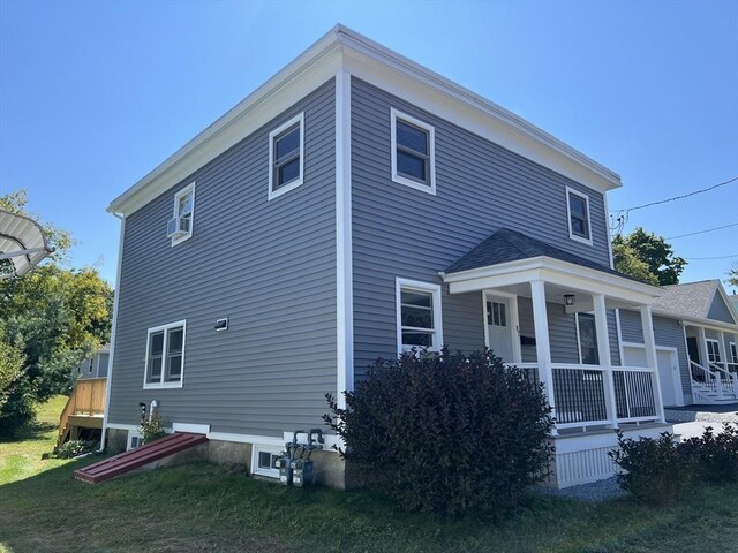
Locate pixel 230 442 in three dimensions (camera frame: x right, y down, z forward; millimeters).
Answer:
(-2361, 2831, 9219)

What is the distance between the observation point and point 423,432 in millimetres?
5340

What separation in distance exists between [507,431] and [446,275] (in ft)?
12.3

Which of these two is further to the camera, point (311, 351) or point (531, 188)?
point (531, 188)

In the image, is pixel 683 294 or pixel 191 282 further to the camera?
pixel 683 294

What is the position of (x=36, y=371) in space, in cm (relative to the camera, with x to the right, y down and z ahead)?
(-1126, 322, 1836)

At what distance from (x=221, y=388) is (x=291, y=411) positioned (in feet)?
7.36

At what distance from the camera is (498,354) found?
9.68 metres

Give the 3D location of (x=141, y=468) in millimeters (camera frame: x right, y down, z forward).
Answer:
(-3932, 3315, 9367)

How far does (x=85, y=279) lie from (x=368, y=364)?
2650cm

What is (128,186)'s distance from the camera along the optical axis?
13.7 metres

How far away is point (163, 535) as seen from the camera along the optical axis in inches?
237

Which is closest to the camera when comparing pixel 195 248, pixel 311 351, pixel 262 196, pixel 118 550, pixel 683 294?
pixel 118 550

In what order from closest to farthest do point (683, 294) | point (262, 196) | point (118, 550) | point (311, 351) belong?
1. point (118, 550)
2. point (311, 351)
3. point (262, 196)
4. point (683, 294)

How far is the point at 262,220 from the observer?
932 centimetres

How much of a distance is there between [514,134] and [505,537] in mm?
7951

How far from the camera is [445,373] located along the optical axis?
5.72 metres

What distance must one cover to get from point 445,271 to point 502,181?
9.36 ft

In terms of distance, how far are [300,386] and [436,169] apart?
426 centimetres

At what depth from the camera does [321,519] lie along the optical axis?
609cm

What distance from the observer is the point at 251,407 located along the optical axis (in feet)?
28.8

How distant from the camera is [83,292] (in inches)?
1126

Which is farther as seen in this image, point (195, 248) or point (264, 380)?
point (195, 248)
